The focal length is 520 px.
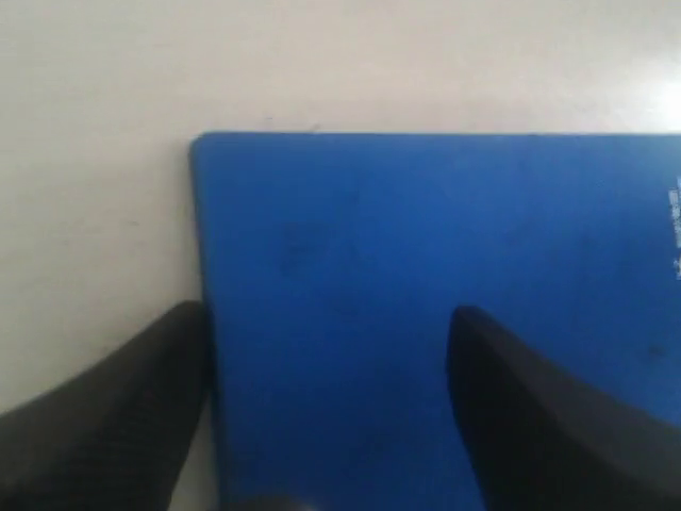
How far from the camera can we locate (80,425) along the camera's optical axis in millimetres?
67

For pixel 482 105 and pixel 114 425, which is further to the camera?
pixel 482 105

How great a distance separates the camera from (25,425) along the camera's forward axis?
0.067 metres

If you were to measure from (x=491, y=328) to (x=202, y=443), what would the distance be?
7.6cm

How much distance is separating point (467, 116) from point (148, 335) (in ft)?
0.399

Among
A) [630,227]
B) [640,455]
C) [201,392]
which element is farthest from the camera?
[630,227]

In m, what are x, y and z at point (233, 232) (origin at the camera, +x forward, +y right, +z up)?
(0.126, -0.025, 0.000)

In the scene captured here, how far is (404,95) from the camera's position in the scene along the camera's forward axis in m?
0.164

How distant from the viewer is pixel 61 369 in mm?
123

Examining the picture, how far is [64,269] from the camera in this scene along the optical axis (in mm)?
124

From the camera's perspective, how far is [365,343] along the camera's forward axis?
13.5cm

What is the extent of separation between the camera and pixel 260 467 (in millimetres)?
124

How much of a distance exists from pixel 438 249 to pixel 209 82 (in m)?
0.077

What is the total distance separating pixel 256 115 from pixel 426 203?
5.3 centimetres

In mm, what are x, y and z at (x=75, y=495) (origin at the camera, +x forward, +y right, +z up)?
(61, -30, -30)

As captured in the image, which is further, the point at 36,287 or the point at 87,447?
the point at 36,287

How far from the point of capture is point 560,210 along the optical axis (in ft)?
0.537

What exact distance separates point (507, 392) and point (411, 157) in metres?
0.075

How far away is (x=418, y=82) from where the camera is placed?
16.6 centimetres

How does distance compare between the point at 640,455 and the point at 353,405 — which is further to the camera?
the point at 353,405

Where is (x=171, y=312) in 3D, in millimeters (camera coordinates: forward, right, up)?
(110, -35, -17)

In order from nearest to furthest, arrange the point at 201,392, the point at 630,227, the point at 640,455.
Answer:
1. the point at 640,455
2. the point at 201,392
3. the point at 630,227

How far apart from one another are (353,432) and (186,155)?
83 millimetres
